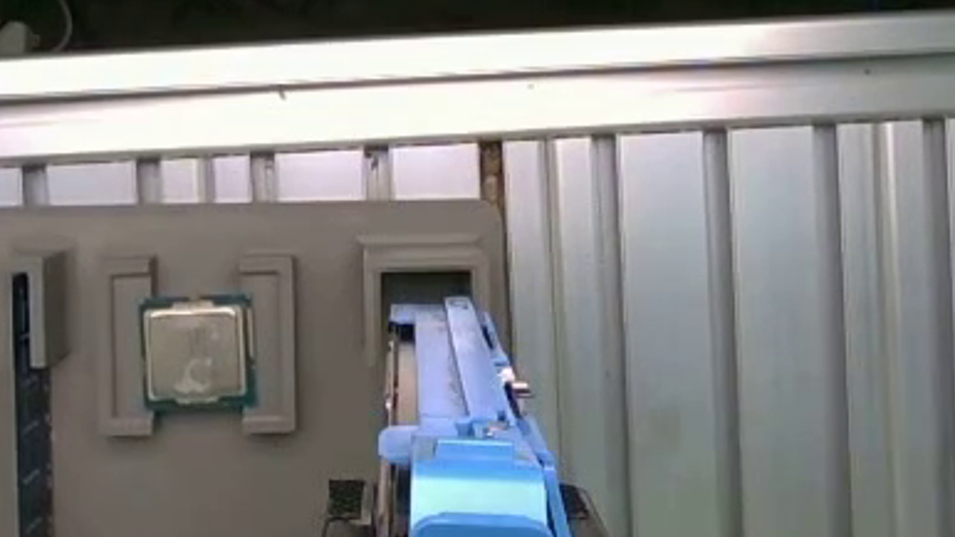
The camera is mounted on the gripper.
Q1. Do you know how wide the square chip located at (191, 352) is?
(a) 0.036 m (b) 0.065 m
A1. (a)

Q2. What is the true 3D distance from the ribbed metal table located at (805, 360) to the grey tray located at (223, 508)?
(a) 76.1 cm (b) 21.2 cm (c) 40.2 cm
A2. (b)

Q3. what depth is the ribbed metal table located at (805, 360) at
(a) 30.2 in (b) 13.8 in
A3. (b)

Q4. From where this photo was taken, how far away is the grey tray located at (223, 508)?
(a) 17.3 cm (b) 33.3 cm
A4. (b)

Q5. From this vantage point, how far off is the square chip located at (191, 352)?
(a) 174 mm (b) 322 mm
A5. (b)

